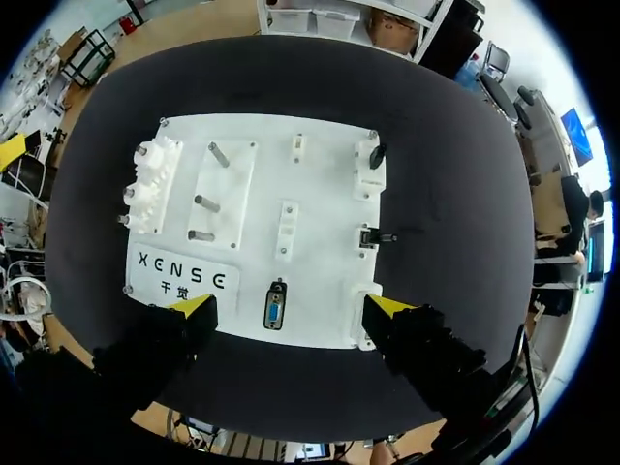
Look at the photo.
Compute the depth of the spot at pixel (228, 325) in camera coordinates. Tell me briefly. About 0.190 metres.
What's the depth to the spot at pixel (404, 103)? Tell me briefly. It's about 0.238 metres away.
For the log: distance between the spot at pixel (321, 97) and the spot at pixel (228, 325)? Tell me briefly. Somewhere around 0.299 metres.
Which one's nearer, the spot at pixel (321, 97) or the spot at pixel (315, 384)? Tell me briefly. the spot at pixel (315, 384)
